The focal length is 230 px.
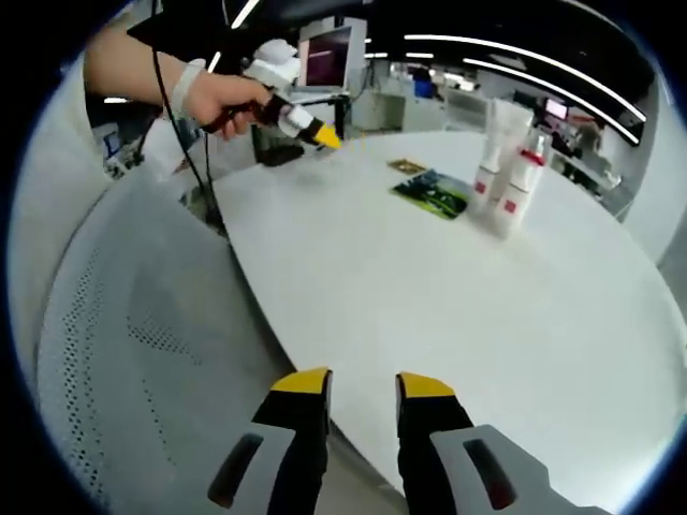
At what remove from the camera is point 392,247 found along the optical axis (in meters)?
0.26

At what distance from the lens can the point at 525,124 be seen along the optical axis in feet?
0.64

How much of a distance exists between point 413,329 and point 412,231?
13.6 centimetres

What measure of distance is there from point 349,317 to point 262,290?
0.09 metres

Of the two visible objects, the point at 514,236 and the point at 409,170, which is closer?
the point at 514,236

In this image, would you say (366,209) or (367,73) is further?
(367,73)

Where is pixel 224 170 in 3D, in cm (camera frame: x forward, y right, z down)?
(125.9, -90.7, -67.6)

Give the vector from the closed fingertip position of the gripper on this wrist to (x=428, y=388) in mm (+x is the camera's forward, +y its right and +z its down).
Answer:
(-40, 20, -2)

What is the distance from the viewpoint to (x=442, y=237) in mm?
271

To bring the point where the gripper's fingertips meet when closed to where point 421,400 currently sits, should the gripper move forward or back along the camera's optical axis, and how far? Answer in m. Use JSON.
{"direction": "back", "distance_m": 0.047}

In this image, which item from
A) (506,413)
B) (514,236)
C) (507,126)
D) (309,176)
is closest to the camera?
(506,413)

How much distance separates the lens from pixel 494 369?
0.514 feet

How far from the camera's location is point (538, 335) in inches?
6.87

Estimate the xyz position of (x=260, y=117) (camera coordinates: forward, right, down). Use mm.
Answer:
(240, -133, -207)

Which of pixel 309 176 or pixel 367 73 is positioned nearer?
pixel 309 176

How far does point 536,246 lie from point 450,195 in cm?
16.4

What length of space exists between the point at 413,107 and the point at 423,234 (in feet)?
9.13

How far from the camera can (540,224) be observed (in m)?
0.32

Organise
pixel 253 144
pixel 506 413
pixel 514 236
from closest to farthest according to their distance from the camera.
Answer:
1. pixel 506 413
2. pixel 514 236
3. pixel 253 144

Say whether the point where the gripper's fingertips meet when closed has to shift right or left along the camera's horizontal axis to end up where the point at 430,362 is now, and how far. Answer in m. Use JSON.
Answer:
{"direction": "right", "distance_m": 0.048}

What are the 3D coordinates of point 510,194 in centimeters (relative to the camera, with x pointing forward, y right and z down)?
(23.4, 19.7, -9.5)

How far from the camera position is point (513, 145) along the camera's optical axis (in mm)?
221

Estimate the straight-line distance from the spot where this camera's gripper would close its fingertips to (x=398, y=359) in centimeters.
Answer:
4.9

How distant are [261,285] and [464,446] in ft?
0.71

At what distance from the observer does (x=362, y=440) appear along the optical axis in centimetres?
12.5

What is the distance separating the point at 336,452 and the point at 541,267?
32.3 cm

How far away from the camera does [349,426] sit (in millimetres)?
132
